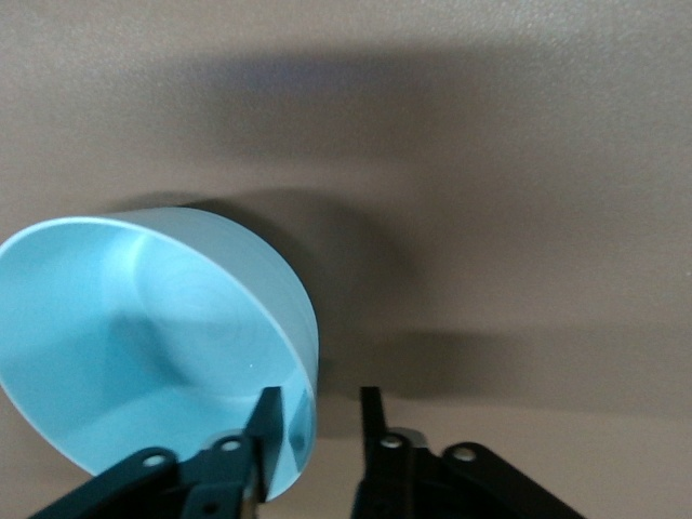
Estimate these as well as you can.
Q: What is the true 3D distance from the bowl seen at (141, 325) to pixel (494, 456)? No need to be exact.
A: ~156 millimetres
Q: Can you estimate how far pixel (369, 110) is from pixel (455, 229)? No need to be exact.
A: ~50 millimetres
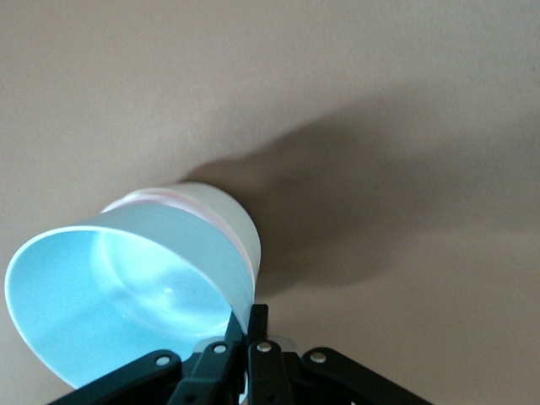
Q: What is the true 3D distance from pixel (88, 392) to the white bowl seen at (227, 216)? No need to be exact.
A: ~104 millimetres
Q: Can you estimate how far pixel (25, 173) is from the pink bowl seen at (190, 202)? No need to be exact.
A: ~201 millimetres
